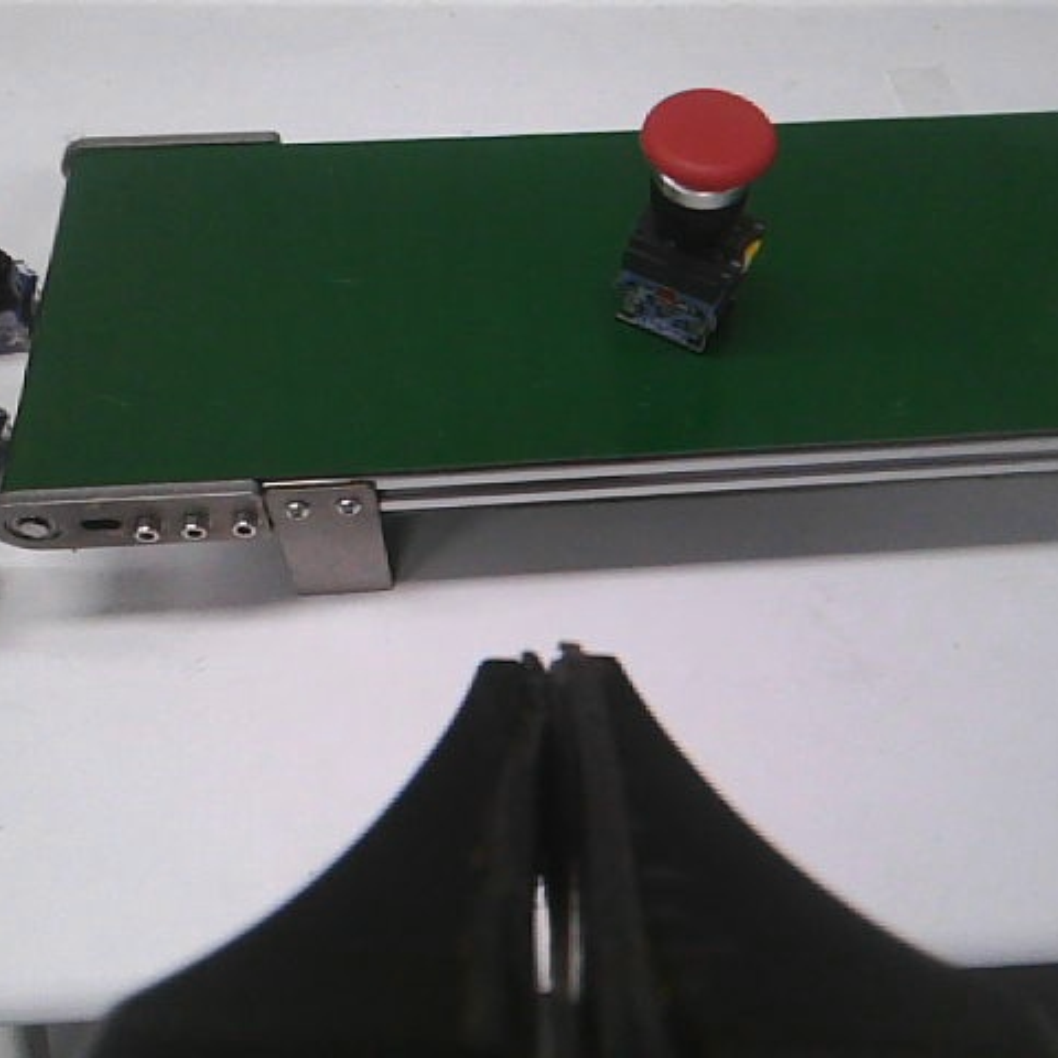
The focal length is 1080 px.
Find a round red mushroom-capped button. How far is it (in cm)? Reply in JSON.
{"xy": [708, 137], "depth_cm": 30.0}
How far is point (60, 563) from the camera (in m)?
0.39
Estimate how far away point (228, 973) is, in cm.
6.2
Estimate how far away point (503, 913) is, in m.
0.07
